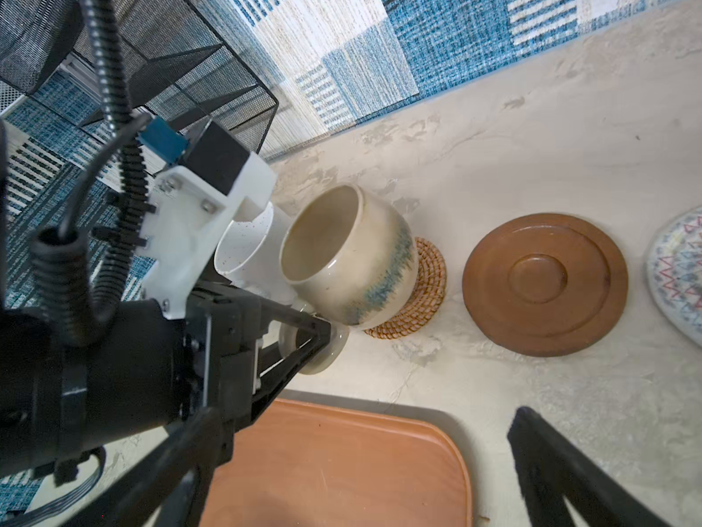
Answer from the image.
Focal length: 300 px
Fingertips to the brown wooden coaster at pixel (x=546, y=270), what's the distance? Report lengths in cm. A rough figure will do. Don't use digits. twenty centimetres
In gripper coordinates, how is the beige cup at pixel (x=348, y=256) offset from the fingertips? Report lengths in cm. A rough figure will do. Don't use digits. left one centimetre, then up zero centimetres, then forward eleven centimetres
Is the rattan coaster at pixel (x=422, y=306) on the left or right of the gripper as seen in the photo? right
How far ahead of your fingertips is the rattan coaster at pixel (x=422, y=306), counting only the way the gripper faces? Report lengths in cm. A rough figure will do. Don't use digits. sixteen centimetres
